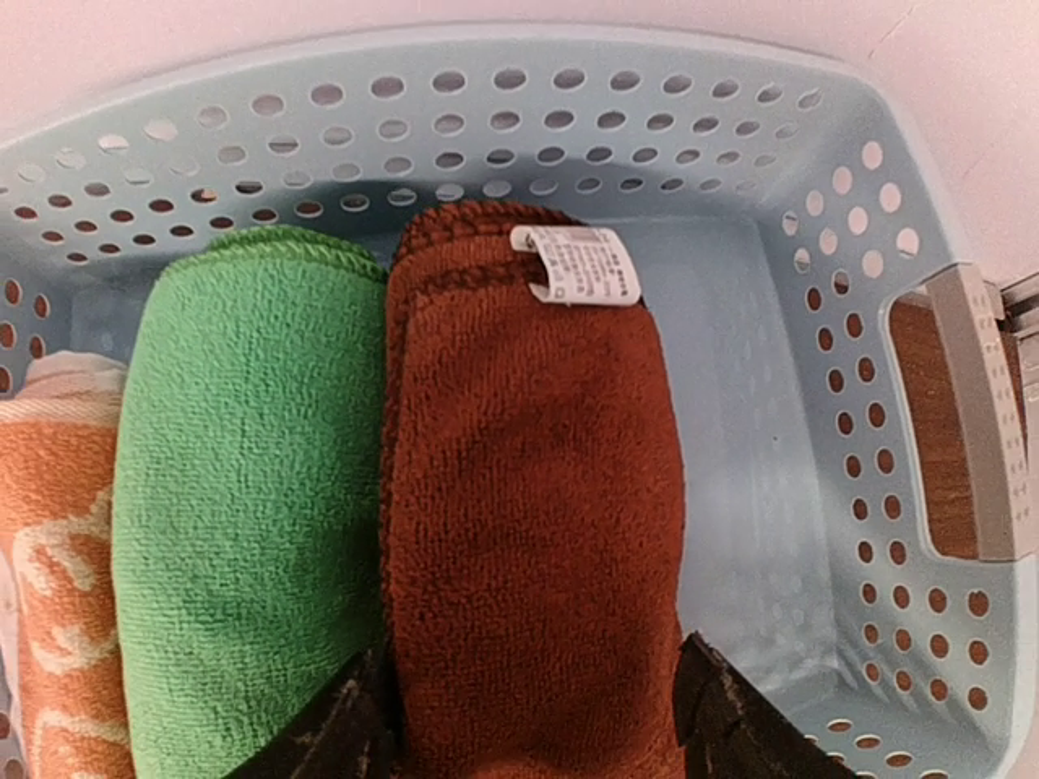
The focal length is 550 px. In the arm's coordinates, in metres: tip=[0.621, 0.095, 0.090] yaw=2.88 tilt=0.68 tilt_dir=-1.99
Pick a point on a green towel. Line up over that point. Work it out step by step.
Green towel: pixel (247, 518)
Going straight down, the gripper lands at: (536, 680)
Error right in the image: about -0.055 m
Error up in the image: about 0.030 m
Image right, in the arm's axes = (cos(yaw), sin(yaw)) = (cos(2.88), sin(2.88)) = (-0.966, 0.259)
Image up, in the arm's axes = (-sin(yaw), cos(yaw)) = (-0.259, -0.966)
Move = error right * image right + error up * image up = -0.055 * (-0.966, 0.259) + 0.030 * (-0.259, -0.966) = (0.045, -0.043) m
New position = tip + move = (0.621, 0.095) + (0.045, -0.043) = (0.666, 0.052) m
Length of the move = sqrt(0.045^2 + (-0.043)^2) = 0.062 m
Already lined up (within 0.02 m)? 0.062 >= 0.02, so no
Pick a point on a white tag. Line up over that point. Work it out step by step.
White tag: pixel (590, 266)
Going straight down, the gripper lands at: (536, 680)
Error right in the image: about 0.011 m
Error up in the image: about 0.079 m
Image right, in the arm's axes = (cos(yaw), sin(yaw)) = (cos(2.88), sin(2.88)) = (-0.966, 0.259)
Image up, in the arm's axes = (-sin(yaw), cos(yaw)) = (-0.259, -0.966)
Move = error right * image right + error up * image up = 0.011 * (-0.966, 0.259) + 0.079 * (-0.259, -0.966) = (-0.031, -0.073) m
New position = tip + move = (0.621, 0.095) + (-0.031, -0.073) = (0.590, 0.022) m
Length of the move = sqrt((-0.031)^2 + (-0.073)^2) = 0.079 m
Already lined up (within 0.02 m)? 0.079 >= 0.02, so no
